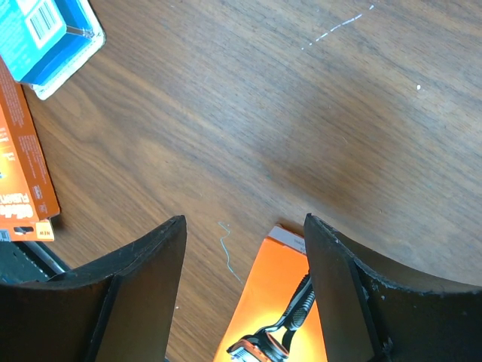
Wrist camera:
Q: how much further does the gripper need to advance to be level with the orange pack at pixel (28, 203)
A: ~0.090 m
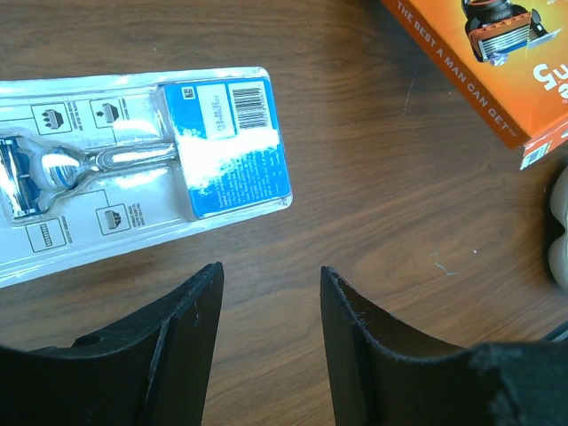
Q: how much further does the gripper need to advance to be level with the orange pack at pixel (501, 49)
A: ~0.149 m
